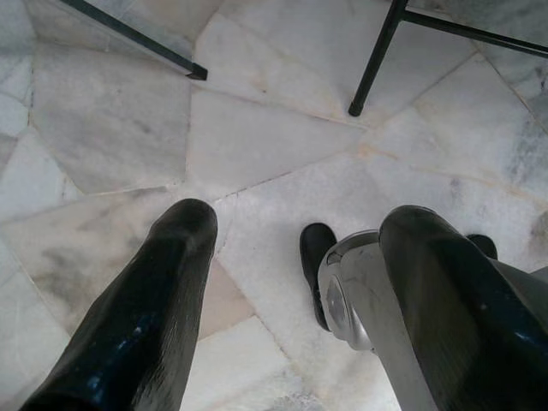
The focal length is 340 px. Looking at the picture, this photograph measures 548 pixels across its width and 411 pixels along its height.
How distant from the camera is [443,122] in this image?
0.619 metres

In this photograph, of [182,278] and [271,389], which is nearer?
[182,278]

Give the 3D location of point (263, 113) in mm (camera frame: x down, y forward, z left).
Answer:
(-173, 629, 17)

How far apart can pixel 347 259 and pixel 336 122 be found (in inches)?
16.03

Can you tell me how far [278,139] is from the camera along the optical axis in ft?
2.052

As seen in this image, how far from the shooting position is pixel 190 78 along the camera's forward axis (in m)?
0.634

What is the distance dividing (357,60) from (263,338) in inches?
20.88

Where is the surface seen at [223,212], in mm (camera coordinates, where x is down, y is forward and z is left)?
(8, 625, 90)

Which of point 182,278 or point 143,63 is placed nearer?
point 182,278

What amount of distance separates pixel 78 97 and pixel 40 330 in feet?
1.451

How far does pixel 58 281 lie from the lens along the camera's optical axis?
0.639 metres

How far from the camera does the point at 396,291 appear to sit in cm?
9.6

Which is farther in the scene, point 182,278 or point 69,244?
point 69,244

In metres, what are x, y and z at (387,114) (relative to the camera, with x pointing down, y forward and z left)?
(-0.170, 0.621, -0.208)

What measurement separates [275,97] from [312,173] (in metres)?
0.155

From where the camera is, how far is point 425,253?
0.077 meters

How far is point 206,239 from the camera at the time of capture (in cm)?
9.0

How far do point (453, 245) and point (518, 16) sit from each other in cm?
78.4

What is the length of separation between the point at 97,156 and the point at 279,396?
0.549m

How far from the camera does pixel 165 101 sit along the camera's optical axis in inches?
25.05

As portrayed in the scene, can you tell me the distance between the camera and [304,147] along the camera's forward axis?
2.045ft
